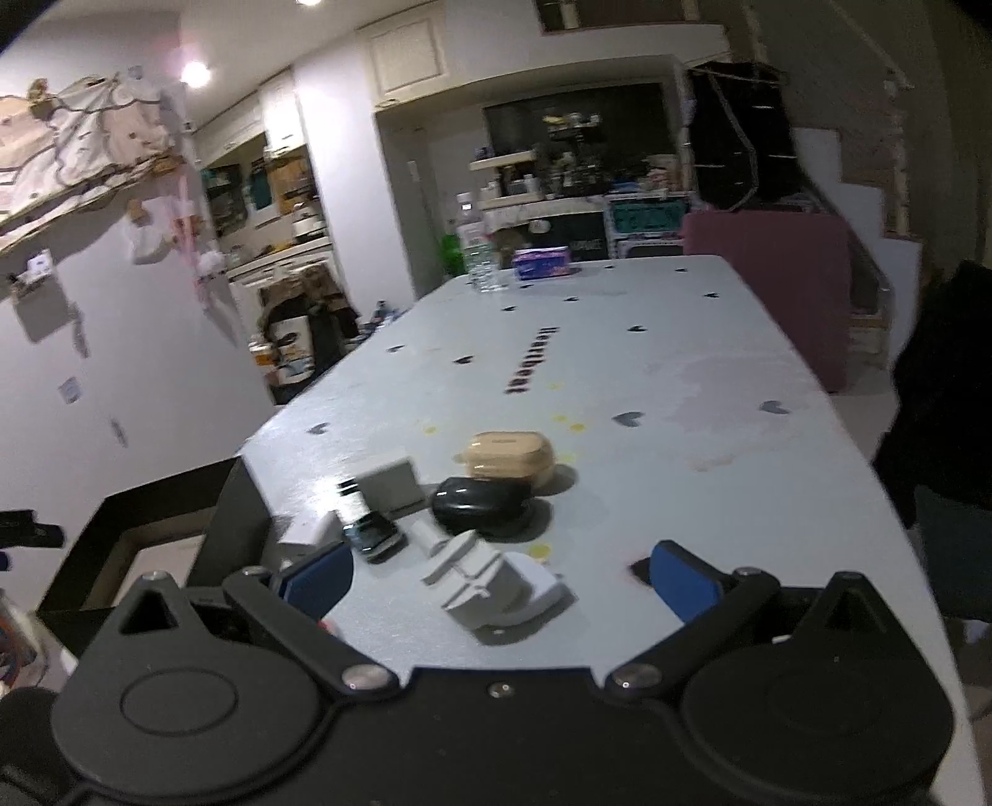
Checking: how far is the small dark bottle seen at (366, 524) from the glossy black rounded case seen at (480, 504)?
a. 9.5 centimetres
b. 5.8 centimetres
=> a.
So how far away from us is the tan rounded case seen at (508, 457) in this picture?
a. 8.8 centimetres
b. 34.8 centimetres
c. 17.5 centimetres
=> b.
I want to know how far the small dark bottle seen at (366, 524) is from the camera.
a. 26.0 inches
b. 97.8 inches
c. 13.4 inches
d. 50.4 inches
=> c.
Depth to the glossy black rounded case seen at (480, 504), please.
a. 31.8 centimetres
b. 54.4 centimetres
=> a.
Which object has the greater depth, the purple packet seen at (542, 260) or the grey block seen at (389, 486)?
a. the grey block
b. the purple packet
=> b.
